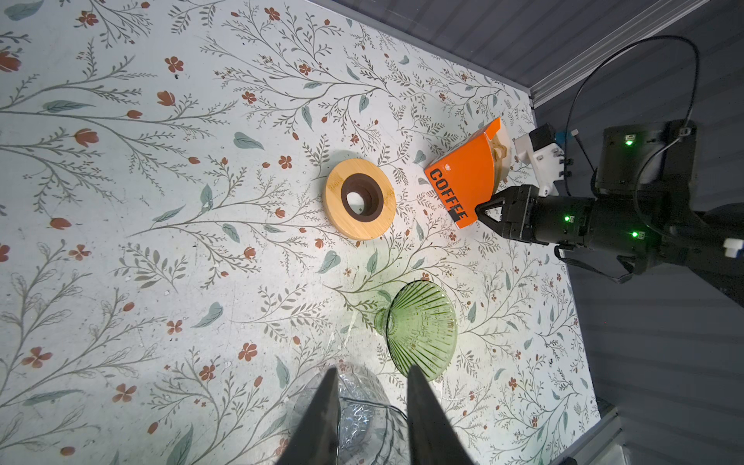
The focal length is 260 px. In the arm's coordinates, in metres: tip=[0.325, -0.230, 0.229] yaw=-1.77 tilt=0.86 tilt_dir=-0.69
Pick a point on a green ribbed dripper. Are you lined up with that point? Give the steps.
Green ribbed dripper: at (417, 325)
Spot straight below the gripper: (271, 336)
Gap right in the image: about 0.164 m
Gap up in the image: about 0.008 m
Image right, in the arm's axes = (cos(yaw), sin(yaw)) = (cos(-1.77), sin(-1.77)) = (-0.198, -0.980)
Image up, in the arm's axes = (-sin(yaw), cos(yaw)) = (0.980, -0.198)
Move = gap right * image right + gap up * image up = 0.164 * (-0.198, -0.980) + 0.008 * (0.980, -0.198) = (-0.025, -0.162) m
Target = tip + move = (0.325, -0.230) + (-0.025, -0.162) = (0.300, -0.392) m
Length of the move = sqrt((-0.025)^2 + (-0.162)^2) = 0.164 m
Lined up (within 0.02 m)? 0.164 >= 0.02, so no
